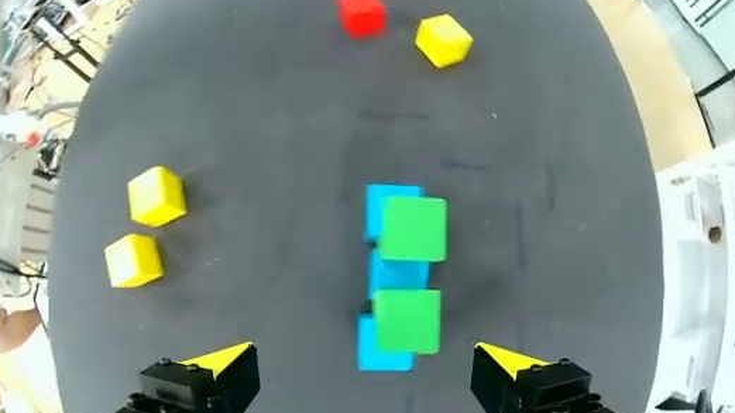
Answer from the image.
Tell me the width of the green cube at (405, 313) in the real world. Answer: 30 mm.
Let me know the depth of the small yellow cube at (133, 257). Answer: 153 mm.
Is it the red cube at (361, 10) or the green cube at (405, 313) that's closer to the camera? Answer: The green cube.
